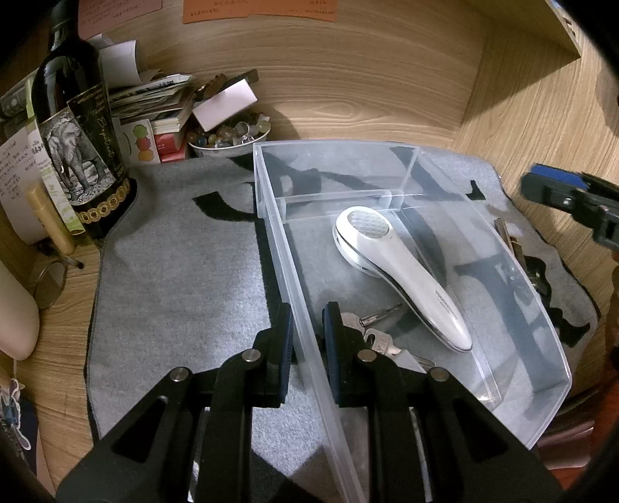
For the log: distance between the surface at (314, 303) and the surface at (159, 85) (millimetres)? 252 mm
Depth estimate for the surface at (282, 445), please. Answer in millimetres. 106 mm
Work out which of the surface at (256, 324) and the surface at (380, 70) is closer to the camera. the surface at (256, 324)
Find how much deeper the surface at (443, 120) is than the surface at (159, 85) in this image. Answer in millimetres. 221 mm
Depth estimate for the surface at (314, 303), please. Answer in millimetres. 171 mm
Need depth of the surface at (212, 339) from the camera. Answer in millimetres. 144 mm
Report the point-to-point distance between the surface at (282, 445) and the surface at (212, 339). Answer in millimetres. 84 mm
